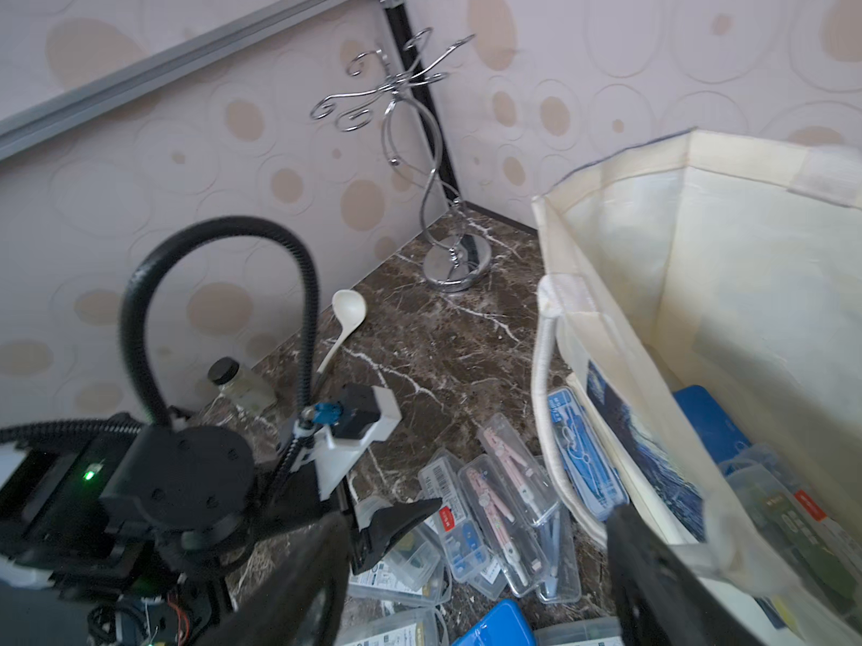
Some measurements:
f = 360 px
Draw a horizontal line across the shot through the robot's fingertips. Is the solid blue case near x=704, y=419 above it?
yes

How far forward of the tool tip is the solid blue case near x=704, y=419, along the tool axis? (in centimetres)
around 25.8 centimetres

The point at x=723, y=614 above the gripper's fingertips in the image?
no

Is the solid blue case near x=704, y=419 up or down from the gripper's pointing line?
down

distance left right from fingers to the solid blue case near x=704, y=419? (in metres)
0.255 metres right

